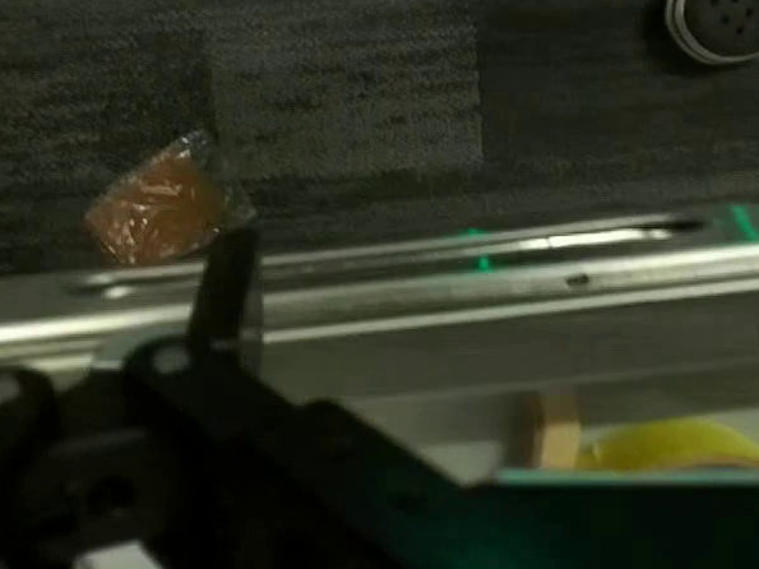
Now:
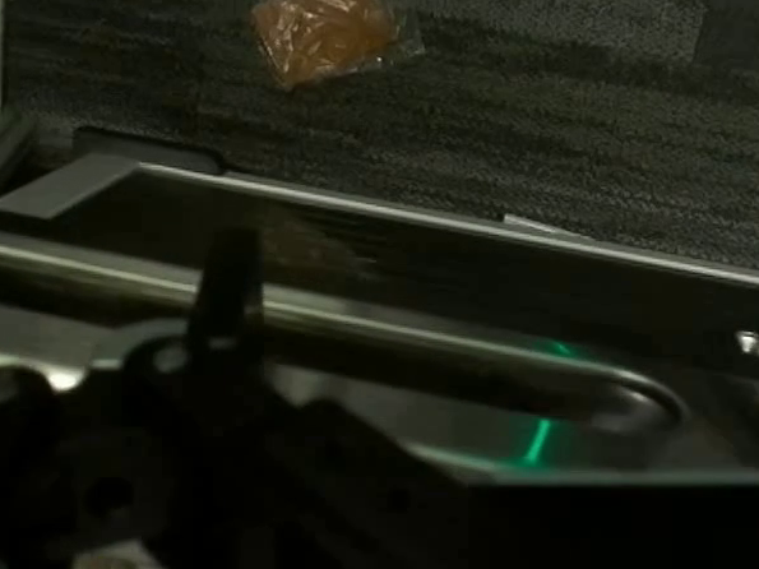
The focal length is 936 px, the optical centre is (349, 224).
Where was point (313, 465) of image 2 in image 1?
on the gripper
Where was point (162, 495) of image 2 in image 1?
on the gripper
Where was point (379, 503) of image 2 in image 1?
on the gripper
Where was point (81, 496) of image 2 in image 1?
on the gripper
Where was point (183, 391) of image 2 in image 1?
on the gripper
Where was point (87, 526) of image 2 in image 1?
on the gripper
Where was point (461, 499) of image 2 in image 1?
on the gripper
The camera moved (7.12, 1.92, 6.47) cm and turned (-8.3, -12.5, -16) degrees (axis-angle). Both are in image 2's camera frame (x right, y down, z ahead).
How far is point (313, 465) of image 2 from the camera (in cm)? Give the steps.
Same point in image 1: it moves with the camera, so can't triangulate
Estimated depth ≈ 8.7 cm
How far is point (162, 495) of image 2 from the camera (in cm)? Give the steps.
Same point in image 1: it moves with the camera, so can't triangulate
Estimated depth ≈ 11.6 cm
